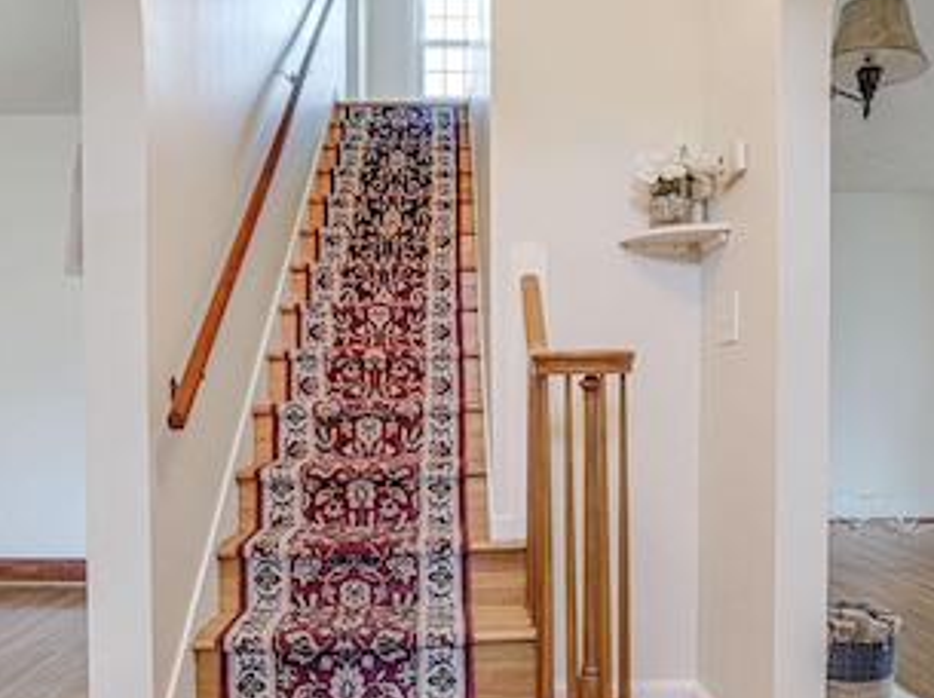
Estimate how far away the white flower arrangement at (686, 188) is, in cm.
237.5
